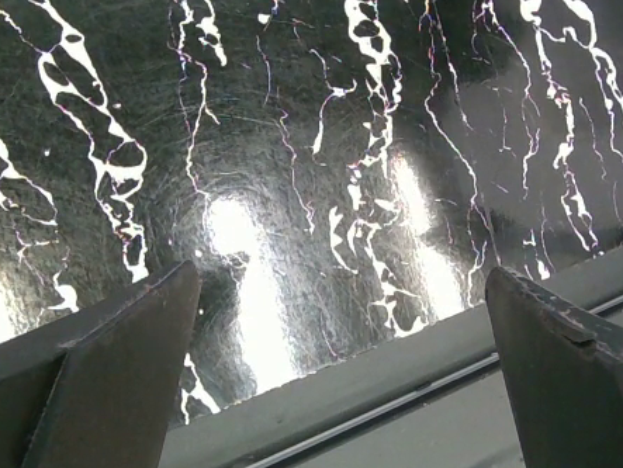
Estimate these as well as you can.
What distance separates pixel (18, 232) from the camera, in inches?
about 10.3 in
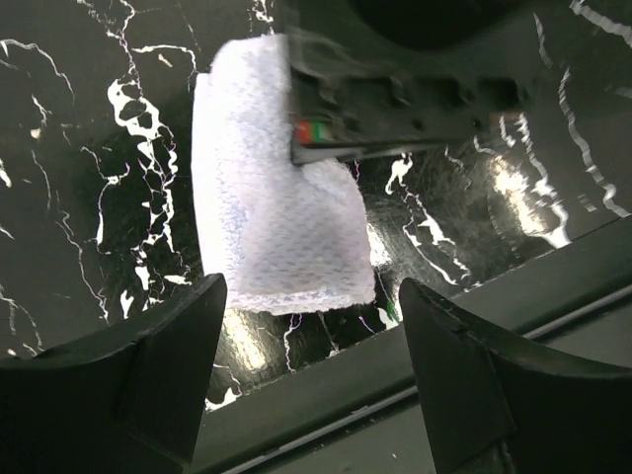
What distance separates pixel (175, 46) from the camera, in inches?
about 9.0 in
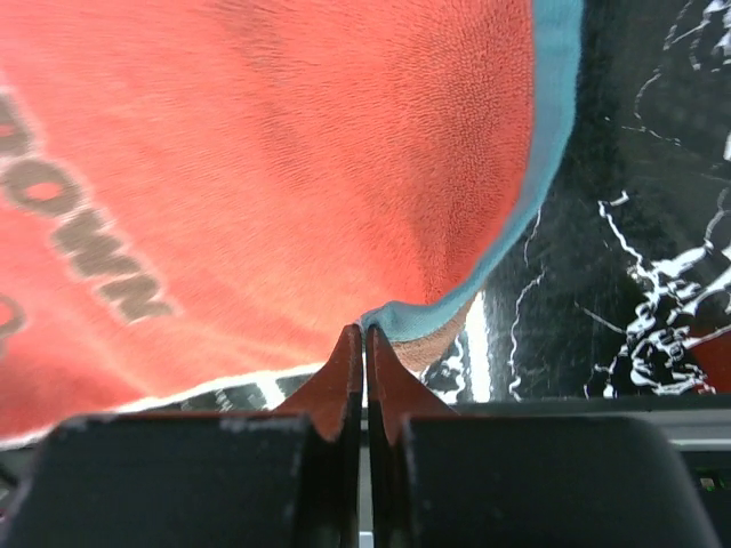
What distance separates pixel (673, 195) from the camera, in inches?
about 6.5 in
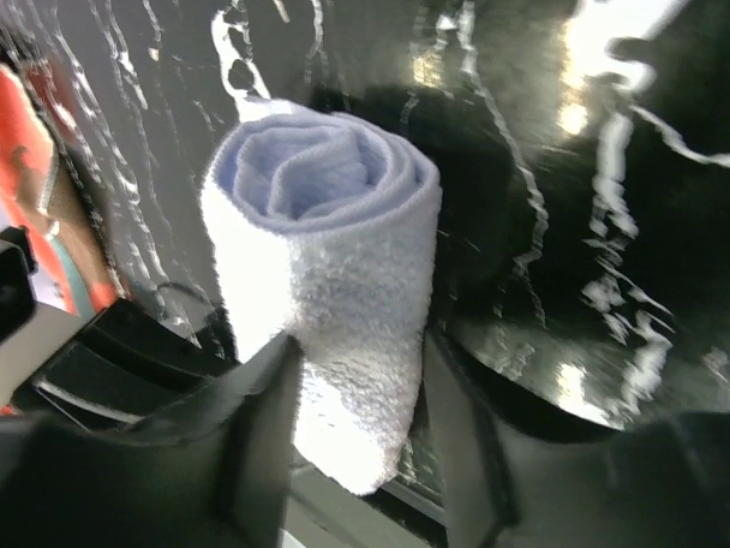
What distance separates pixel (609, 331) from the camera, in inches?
about 4.6 in
